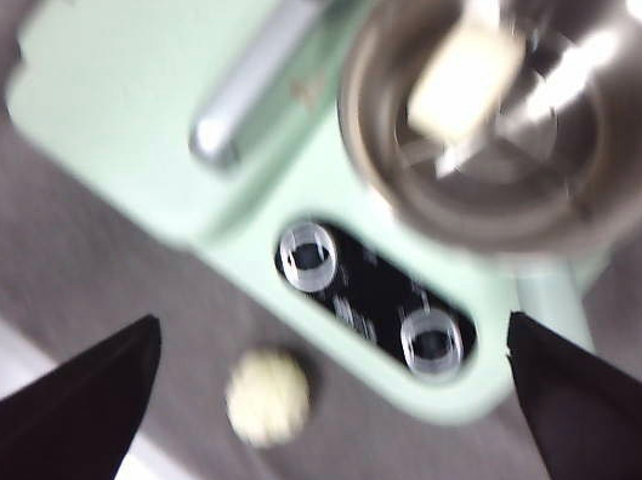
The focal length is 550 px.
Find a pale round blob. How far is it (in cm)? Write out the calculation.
Pixel: (268, 398)
Endpoints: (226, 398), (310, 398)
Apparent span = 310 - 226 = 84 px
Real span: about 5.6 cm
Distance from the camera = focal length * real span / apparent span = 550 * 5.6 / 84 = 36.7 cm
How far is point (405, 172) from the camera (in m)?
0.277
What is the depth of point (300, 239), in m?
0.320
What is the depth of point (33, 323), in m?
0.414
